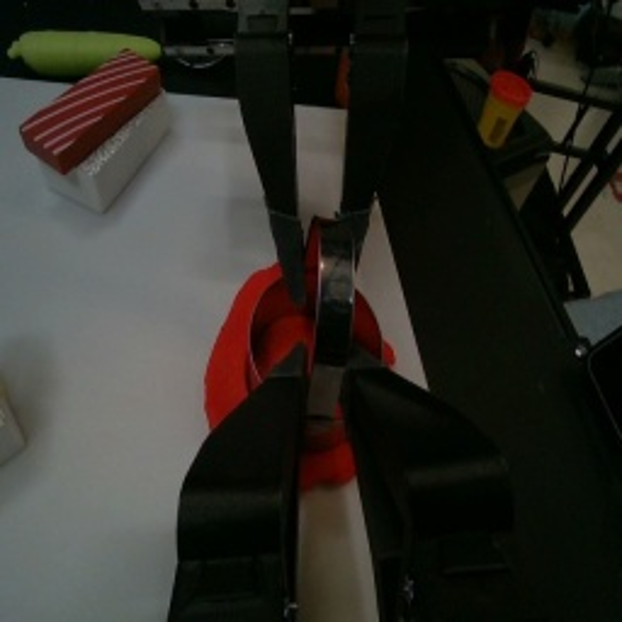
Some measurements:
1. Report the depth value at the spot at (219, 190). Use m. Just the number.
0.199
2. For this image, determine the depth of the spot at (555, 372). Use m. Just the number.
0.196
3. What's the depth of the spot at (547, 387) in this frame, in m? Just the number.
0.191
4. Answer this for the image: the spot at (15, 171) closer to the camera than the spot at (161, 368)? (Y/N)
N
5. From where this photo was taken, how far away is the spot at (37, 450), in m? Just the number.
0.136
